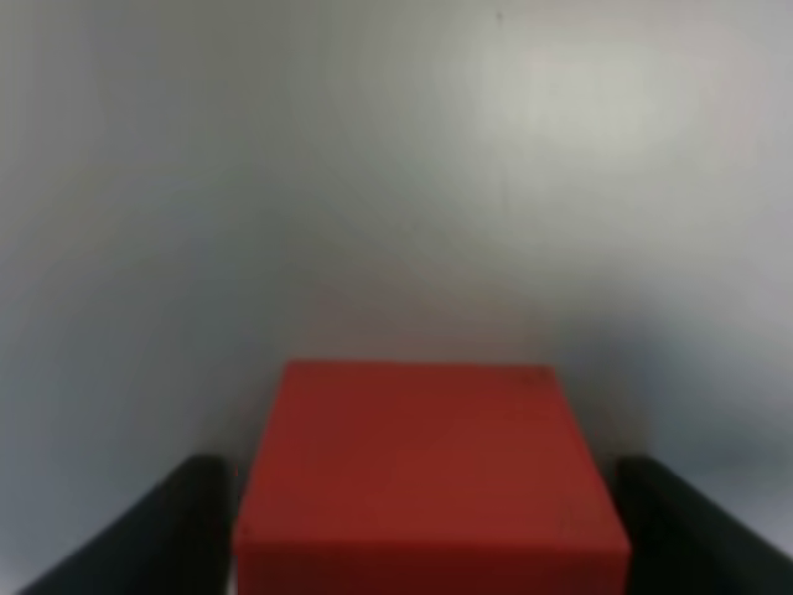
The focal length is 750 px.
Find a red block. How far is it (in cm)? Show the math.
Pixel: (426, 471)
Edges: (250, 477), (600, 477)
Size in pixels = 600 - 250 = 350 px
Actual size ≈ 4.5 cm
Depth = focal length × actual size / size in pixels = 750 × 4.5 / 350 = 9.6 cm
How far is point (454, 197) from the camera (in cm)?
10.9
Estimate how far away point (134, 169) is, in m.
0.106
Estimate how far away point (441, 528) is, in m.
0.087
